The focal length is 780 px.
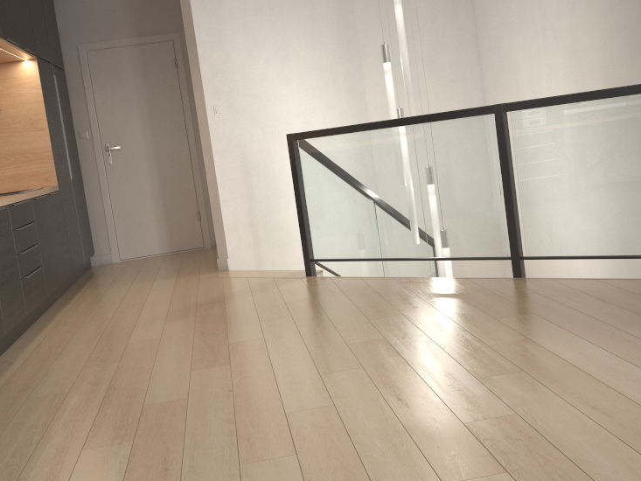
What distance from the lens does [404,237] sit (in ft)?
16.2

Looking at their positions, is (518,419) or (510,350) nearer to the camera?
(518,419)

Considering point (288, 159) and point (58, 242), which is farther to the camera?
point (288, 159)

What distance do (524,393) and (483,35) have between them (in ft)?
18.6

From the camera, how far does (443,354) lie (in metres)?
3.25

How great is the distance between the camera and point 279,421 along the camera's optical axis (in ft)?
9.02

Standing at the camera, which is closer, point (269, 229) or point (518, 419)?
point (518, 419)

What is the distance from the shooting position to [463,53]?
7.84 meters

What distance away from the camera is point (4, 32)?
5.19 m

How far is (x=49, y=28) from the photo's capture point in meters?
6.83

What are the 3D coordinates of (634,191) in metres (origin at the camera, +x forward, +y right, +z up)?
(4.04, 1.62, 0.26)

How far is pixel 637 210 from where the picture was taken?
4.05m

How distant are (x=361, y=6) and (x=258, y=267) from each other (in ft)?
9.75

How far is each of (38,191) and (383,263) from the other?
2666 millimetres

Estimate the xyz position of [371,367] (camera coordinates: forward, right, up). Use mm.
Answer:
(3210, 207, -520)

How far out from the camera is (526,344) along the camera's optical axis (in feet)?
10.6

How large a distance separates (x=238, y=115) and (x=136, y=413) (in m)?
3.65

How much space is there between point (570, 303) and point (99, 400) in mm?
2230

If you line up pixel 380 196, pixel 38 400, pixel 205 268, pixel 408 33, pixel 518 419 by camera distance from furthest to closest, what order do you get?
pixel 408 33, pixel 205 268, pixel 380 196, pixel 38 400, pixel 518 419

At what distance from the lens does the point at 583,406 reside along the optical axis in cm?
252

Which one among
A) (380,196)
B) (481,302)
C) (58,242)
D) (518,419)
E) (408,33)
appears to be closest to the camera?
(518,419)

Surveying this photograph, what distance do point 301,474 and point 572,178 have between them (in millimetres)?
2594

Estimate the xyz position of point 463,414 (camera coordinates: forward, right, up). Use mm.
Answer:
(2592, 469, -570)
